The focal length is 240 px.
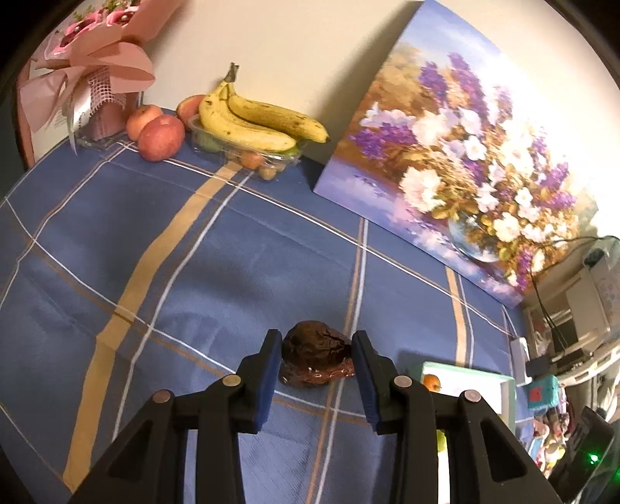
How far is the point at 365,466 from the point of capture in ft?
0.609

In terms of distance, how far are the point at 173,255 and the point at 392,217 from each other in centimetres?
32.8

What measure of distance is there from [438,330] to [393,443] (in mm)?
179

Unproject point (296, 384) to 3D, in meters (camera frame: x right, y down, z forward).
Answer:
(-0.016, 0.107, 0.210)

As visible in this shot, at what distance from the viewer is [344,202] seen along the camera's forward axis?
36.8 centimetres

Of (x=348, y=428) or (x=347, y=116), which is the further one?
(x=347, y=116)

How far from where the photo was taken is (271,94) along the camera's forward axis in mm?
319

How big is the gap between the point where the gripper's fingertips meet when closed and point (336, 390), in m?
0.129

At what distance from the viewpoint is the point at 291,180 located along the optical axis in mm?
361

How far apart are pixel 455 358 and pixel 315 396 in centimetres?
23.4

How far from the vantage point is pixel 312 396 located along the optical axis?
8.29 inches

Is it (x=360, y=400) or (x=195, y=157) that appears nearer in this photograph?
(x=360, y=400)

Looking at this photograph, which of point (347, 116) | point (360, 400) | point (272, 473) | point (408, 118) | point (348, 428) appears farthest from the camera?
point (347, 116)

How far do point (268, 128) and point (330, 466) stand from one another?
438 mm

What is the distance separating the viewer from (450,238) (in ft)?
1.242

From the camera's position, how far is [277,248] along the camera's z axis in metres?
0.280

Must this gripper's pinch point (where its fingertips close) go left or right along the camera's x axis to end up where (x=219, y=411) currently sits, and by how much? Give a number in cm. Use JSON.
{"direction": "left", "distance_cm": 2.8}

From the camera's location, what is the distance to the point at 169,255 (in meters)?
0.219

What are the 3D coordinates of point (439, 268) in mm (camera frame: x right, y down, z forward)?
(236, -7, 402)

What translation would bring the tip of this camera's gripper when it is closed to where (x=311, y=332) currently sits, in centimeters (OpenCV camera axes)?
(-0.1, -0.4, -1.0)

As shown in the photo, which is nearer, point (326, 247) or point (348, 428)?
point (348, 428)

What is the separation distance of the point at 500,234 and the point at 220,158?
1.702ft

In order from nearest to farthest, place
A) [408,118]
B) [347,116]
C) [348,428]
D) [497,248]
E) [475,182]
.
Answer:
[348,428] → [408,118] → [475,182] → [347,116] → [497,248]

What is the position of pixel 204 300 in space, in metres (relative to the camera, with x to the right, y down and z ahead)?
(-0.107, 0.027, 0.215)

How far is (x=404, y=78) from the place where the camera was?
0.225 meters

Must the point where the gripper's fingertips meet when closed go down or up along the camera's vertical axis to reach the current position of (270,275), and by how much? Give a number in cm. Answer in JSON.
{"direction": "up", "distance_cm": 3.2}

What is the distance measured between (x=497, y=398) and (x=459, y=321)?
0.190 metres
